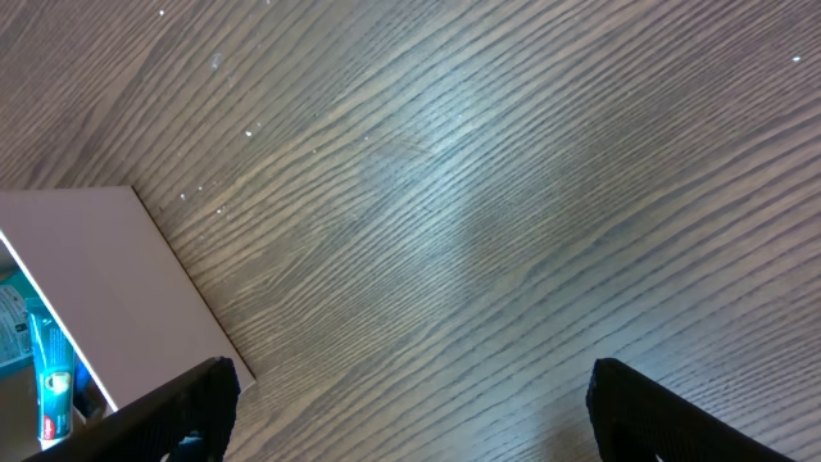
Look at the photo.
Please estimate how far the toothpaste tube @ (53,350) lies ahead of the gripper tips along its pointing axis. Roughly 16.9 cm.
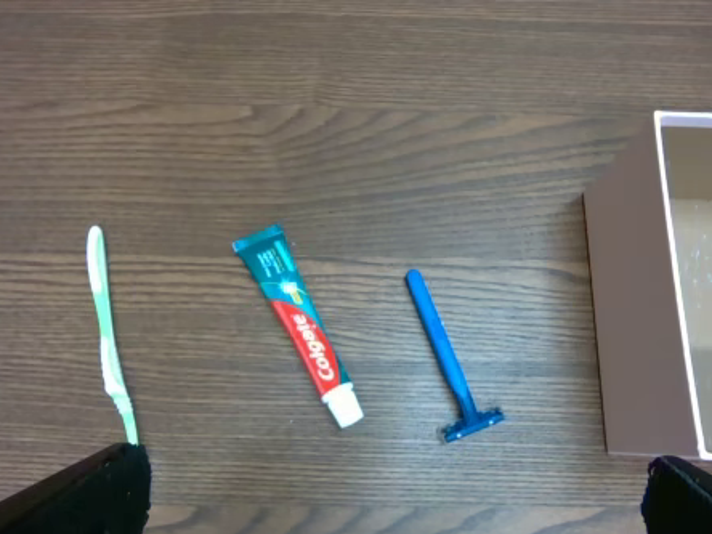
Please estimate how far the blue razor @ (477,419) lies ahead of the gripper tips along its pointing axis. Roughly 18.9 cm.
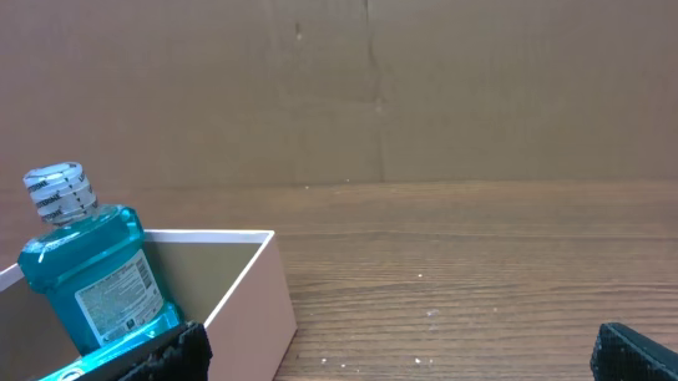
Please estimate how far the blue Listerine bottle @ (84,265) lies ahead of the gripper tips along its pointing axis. Roughly 15.6 cm.
